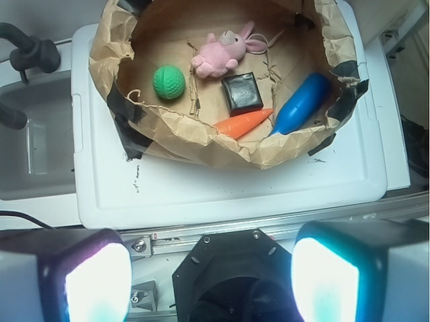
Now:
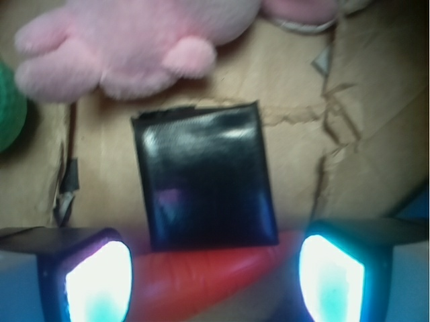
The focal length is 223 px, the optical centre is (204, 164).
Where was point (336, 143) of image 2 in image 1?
[274, 82]
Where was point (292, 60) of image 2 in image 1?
[257, 62]
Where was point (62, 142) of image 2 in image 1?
[195, 91]
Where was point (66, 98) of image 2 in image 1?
[204, 75]
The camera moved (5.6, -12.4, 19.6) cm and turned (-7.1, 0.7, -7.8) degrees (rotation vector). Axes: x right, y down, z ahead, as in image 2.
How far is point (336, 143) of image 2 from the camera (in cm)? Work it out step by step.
Match in image 1: (274, 82)
Lens distortion: too large to triangulate
Depth: about 8.3 cm
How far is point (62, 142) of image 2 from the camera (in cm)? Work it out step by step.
Match in image 1: (195, 91)
Lens distortion: small
With the camera's turn undone = (195, 91) rotated by (7.1, -0.7, 7.8) degrees = (204, 58)
Parallax in x = 204 - 62 = 142 px
Pixels from centre = 204 - 204 = 0 px
Depth = (focal length * move right - pixels from centre * move ahead) / parallax = (223 * 5.6 - 0 * 19.6) / 142 = (1248.8 - 0) / 142 = 1248.8 / 142 = 8.8 cm
